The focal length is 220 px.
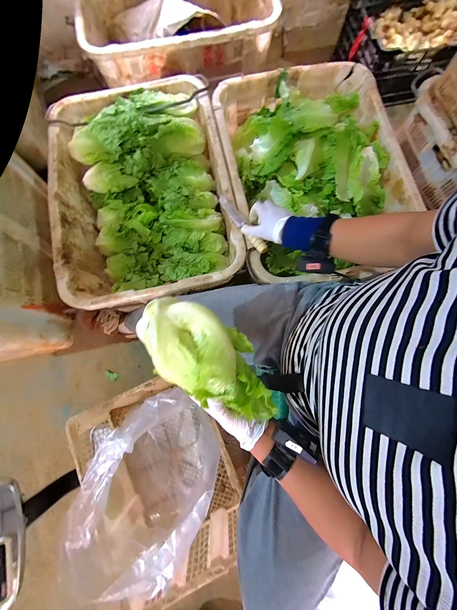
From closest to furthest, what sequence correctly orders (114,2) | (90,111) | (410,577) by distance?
(410,577), (90,111), (114,2)

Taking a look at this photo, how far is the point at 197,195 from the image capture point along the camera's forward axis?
73.6 cm

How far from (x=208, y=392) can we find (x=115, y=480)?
1.990 ft

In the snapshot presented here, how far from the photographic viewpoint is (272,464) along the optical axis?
1.136ft

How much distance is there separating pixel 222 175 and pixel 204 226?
0.498ft

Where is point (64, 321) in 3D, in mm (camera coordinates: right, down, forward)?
(-505, 51, 683)

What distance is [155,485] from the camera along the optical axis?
0.679 m

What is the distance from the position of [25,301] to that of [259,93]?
0.936 m

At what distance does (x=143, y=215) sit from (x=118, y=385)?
628 mm

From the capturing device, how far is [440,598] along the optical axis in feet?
0.501

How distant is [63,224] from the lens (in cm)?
60.9

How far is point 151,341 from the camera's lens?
0.324 meters

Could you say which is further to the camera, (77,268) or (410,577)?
(77,268)

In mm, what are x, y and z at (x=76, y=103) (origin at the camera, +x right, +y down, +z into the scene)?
(-460, -611, 672)

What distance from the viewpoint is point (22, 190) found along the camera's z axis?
2.147 ft

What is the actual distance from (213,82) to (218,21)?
0.456 feet

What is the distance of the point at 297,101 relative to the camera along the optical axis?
0.735 meters

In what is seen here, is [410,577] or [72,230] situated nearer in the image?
[410,577]

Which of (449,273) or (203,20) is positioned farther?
(203,20)

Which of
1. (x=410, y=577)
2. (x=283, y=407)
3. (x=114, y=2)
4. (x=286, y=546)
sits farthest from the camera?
(x=114, y=2)

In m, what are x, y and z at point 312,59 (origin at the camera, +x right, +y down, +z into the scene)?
(0.425, -1.243, 1.126)

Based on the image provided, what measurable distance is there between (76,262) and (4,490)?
1.844 ft

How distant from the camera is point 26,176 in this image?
27.22 inches
